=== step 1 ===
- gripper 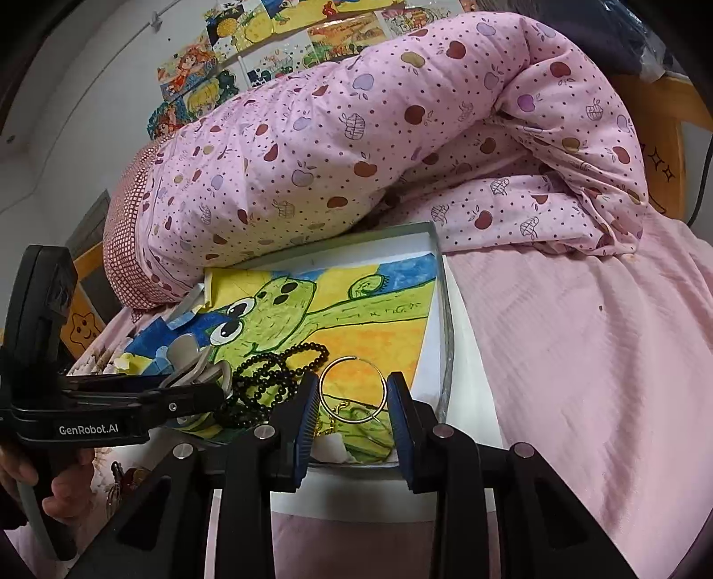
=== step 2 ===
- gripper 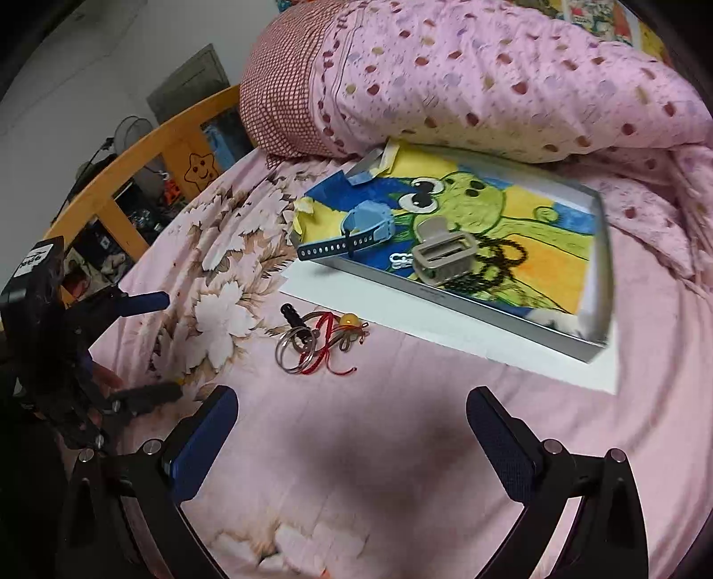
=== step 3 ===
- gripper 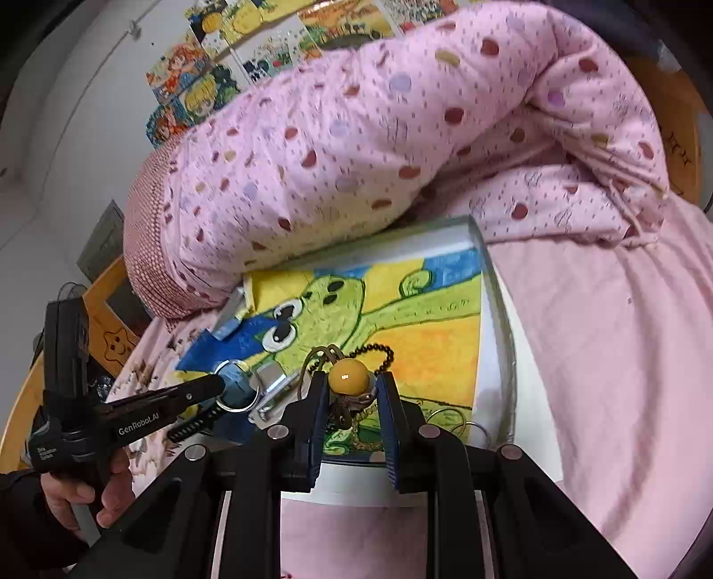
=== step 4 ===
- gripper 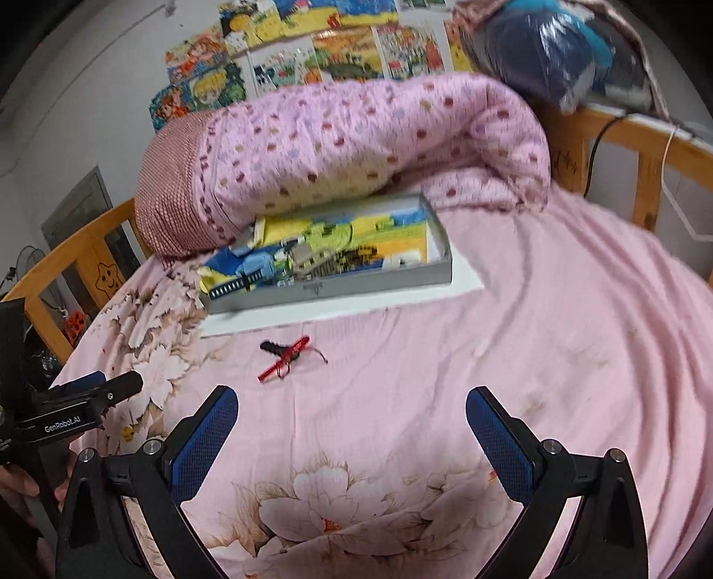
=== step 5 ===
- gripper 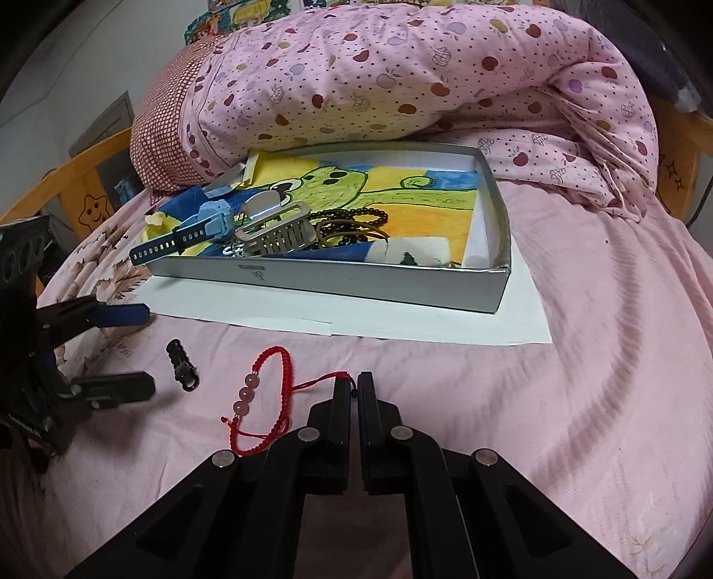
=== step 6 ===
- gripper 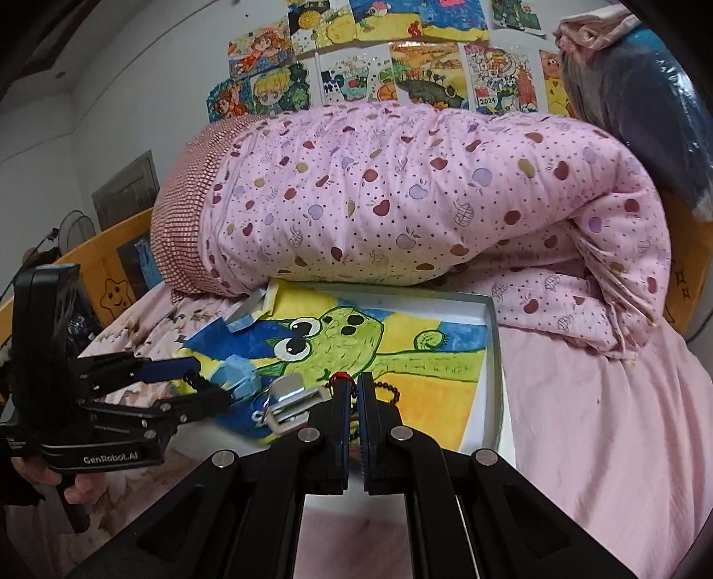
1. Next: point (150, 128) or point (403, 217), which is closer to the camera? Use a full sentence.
In the depth comparison of point (150, 128) and point (403, 217), the closer one is point (403, 217).
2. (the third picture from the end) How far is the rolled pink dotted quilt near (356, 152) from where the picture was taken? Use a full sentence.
The image puts the rolled pink dotted quilt near (356, 152) at a depth of 0.388 meters.
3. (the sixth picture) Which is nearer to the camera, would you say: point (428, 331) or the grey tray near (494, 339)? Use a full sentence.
Between the grey tray near (494, 339) and point (428, 331), the nearer to the camera turns out to be the grey tray near (494, 339).
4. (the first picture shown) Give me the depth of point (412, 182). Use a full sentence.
Point (412, 182) has a depth from the camera of 0.293 meters.
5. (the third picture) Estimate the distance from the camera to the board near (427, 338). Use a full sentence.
The camera sees the board near (427, 338) at a depth of 0.231 meters.
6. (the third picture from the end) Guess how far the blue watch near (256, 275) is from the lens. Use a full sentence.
The z-distance from the camera to the blue watch near (256, 275) is 0.353 meters.
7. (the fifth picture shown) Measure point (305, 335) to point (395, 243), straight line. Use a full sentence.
Point (305, 335) and point (395, 243) sit about 0.077 meters from each other.
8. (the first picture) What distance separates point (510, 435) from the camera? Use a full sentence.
Point (510, 435) sits 0.118 meters from the camera.
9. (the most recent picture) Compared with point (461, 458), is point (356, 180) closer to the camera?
No.
